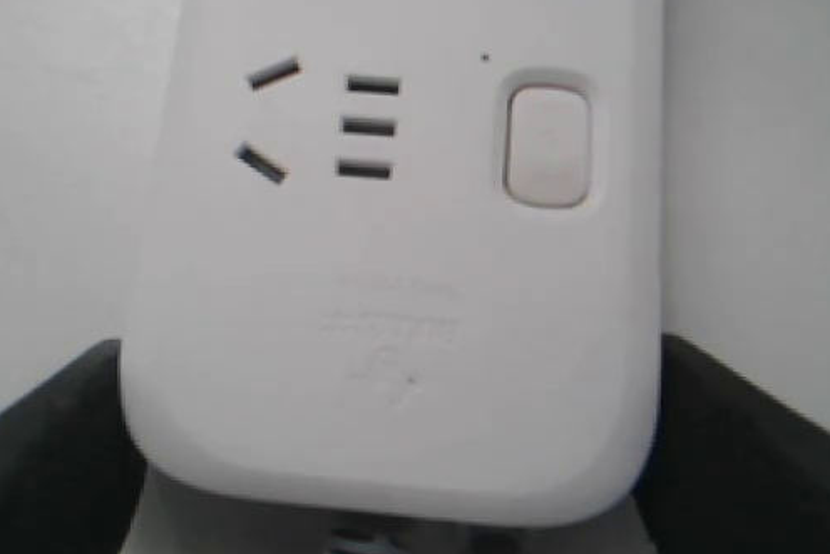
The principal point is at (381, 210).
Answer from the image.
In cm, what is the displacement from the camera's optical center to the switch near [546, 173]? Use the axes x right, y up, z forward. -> (2.3, 0.5, 11.5)
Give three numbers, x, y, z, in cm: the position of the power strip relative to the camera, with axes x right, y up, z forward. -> (0.2, -1.2, 11.0)
